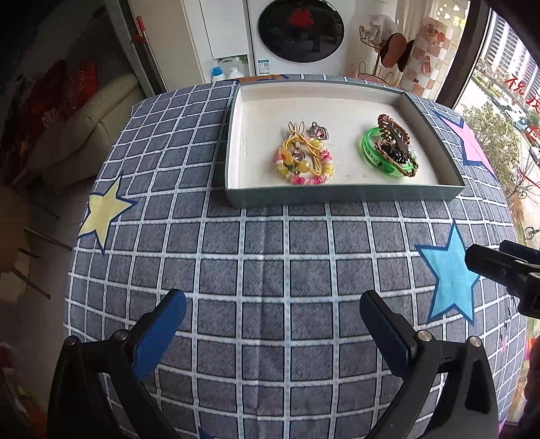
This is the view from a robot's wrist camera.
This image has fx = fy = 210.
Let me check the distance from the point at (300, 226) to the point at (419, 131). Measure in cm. ~26.7cm
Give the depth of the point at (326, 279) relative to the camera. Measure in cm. ~18.3cm
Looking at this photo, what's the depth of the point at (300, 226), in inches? ~8.0in
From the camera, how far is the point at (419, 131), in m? ~0.247m
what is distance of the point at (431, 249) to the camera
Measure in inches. ~7.3in
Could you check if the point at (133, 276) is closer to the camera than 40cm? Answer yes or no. yes
